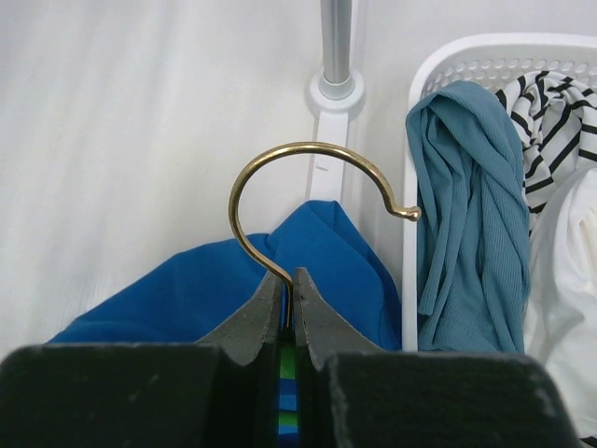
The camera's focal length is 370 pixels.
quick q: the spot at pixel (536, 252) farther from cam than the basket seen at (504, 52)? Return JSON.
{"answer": false}
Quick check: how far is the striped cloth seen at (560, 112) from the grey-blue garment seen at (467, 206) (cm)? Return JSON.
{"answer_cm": 13.1}
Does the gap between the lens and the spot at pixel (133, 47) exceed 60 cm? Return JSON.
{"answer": false}
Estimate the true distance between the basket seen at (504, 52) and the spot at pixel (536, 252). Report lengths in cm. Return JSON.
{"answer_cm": 17.3}
